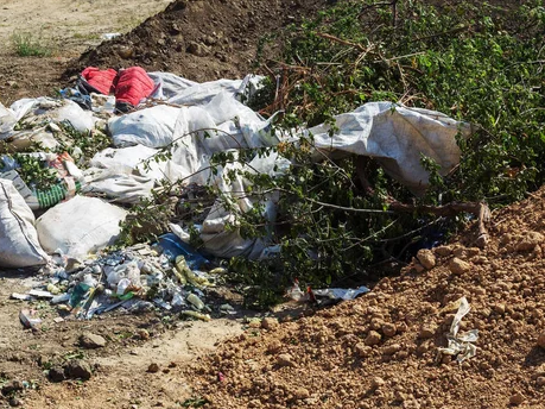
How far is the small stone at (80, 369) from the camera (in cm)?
466.4
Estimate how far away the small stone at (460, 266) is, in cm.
468.0
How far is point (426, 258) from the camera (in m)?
4.941
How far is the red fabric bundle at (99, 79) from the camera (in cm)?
853.1
